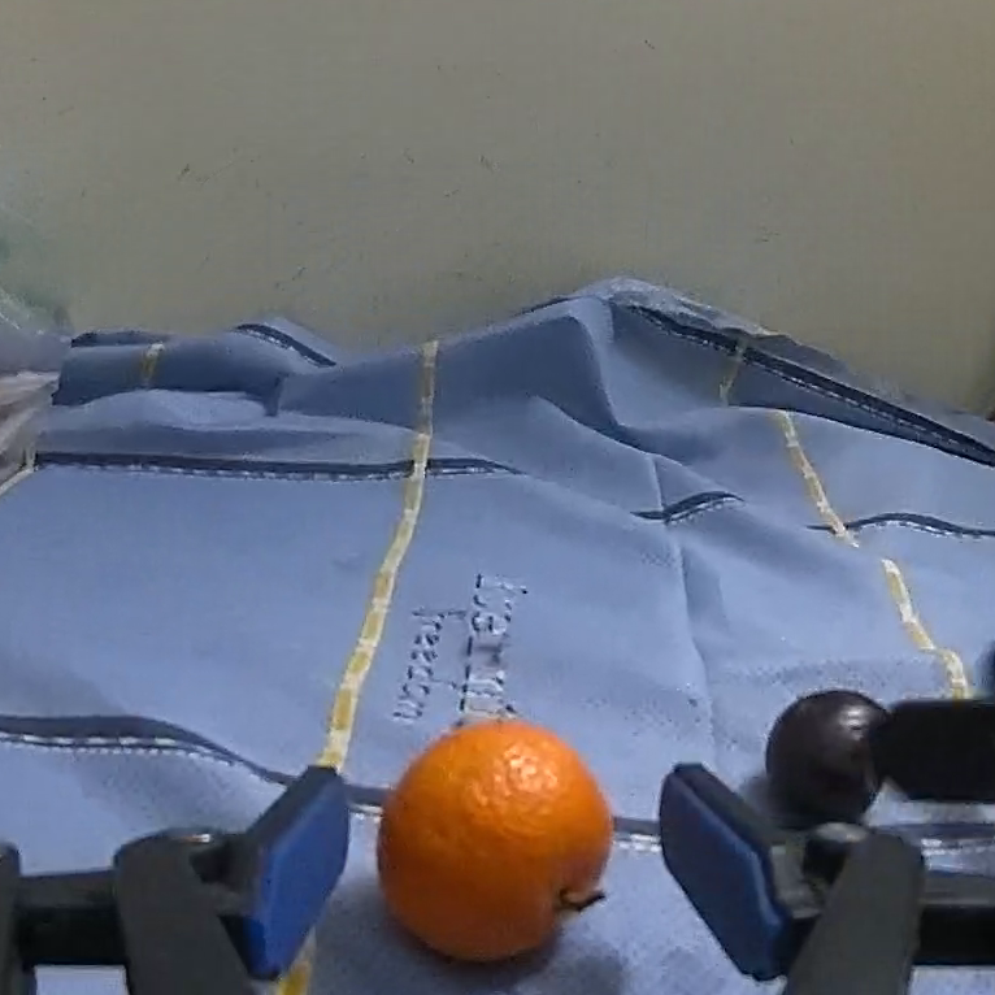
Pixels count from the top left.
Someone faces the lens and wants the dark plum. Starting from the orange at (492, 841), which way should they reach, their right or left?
Left
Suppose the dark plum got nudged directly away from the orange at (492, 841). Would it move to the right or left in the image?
Right
